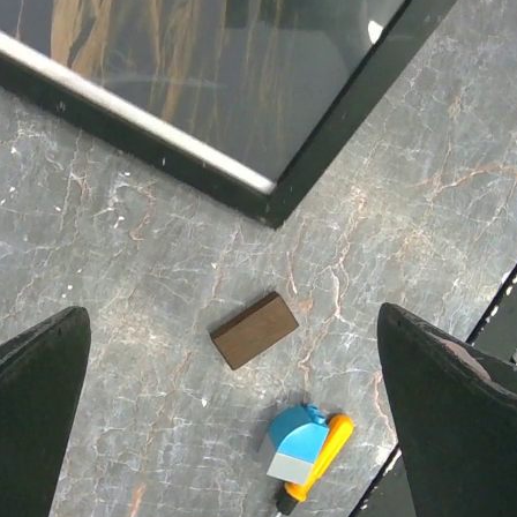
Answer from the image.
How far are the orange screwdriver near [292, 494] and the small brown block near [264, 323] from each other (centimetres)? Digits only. 13.8
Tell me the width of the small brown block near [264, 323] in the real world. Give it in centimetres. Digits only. 3.2
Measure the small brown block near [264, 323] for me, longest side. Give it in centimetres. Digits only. 5.9
